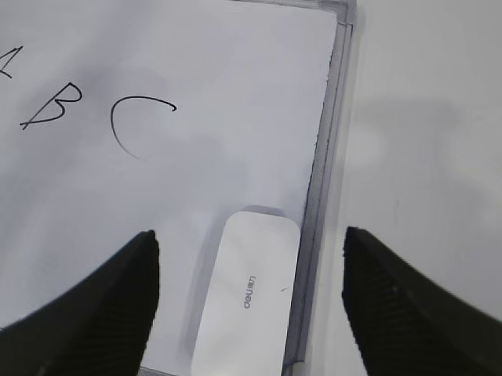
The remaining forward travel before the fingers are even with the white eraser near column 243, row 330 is 9.7 centimeters.
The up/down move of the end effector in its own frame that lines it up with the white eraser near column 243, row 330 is 13.5 centimeters down.
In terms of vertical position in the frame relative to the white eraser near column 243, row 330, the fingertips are further up.
